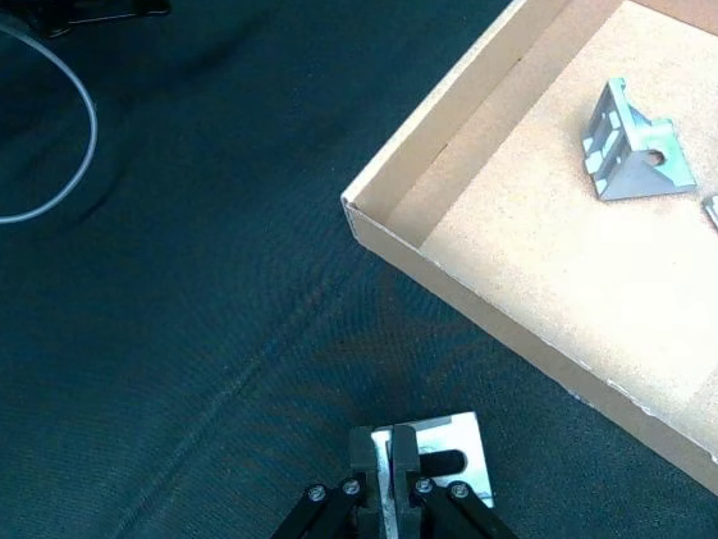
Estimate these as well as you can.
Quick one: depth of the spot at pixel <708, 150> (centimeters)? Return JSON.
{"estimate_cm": 23.5}
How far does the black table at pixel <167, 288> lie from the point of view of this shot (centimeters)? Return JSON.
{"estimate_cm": 24.2}
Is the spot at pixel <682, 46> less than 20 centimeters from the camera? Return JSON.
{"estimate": false}
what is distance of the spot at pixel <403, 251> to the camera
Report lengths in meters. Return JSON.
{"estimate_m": 0.204}
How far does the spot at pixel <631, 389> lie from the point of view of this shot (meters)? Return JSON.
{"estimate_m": 0.202}
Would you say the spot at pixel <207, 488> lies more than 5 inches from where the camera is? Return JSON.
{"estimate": true}
